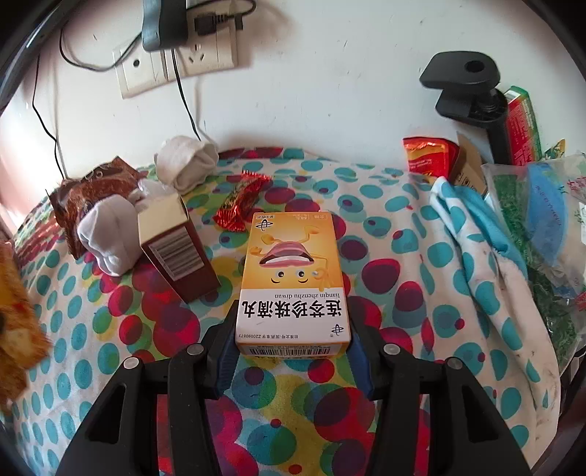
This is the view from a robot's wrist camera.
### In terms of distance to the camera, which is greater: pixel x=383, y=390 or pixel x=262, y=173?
Pixel x=262, y=173

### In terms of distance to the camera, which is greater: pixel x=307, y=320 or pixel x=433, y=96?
Pixel x=433, y=96

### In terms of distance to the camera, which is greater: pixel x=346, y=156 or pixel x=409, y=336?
Pixel x=346, y=156

